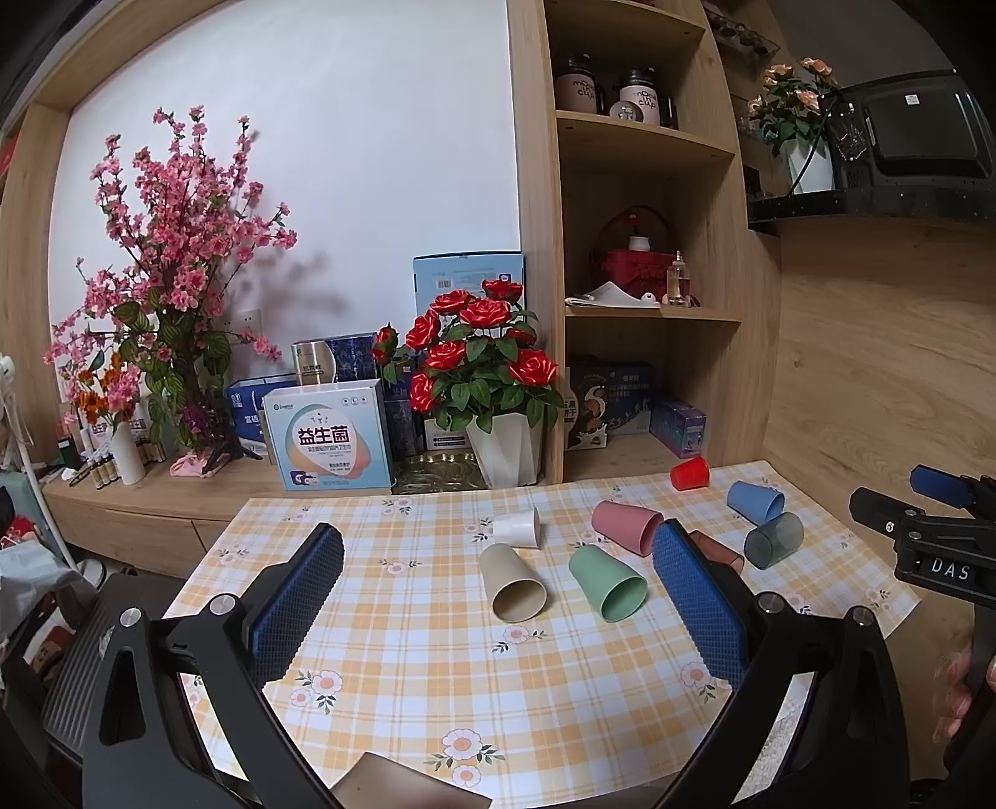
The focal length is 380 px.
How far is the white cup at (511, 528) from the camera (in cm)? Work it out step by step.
Physical size ≈ 7.3 cm
Edge pixels: (492, 528), (540, 528)
Apparent size = 540 − 492 = 48 px
Distance from the camera = focal length × physical size / apparent size = 380 × 7.3 / 48 = 57.8 cm
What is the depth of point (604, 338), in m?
1.03
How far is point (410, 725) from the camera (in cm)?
29.0
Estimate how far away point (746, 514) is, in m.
0.58
